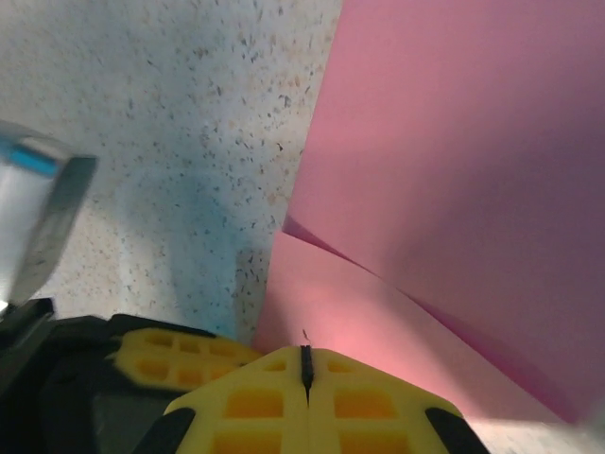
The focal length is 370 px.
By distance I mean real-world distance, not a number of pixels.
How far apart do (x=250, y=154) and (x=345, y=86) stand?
46 millimetres

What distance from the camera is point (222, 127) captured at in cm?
14.7

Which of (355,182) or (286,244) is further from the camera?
(286,244)

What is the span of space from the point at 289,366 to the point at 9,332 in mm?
108

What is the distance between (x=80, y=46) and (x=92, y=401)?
210 mm

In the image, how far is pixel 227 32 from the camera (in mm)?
138

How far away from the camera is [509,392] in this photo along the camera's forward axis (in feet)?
0.30

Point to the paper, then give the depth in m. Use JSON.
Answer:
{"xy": [454, 170], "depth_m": 0.094}

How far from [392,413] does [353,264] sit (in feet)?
0.19

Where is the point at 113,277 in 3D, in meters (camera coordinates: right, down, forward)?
(-0.120, 0.029, 0.232)

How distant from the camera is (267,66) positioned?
128 mm

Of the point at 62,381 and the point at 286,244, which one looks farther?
the point at 286,244

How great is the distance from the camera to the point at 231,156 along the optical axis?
0.15m

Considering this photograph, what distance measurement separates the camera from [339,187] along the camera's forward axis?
0.12m

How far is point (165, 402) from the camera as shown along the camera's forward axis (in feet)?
0.33

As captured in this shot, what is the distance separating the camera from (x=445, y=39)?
0.296ft

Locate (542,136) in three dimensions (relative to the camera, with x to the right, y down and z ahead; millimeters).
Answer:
(52, -21, 81)

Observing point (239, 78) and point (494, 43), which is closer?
point (494, 43)
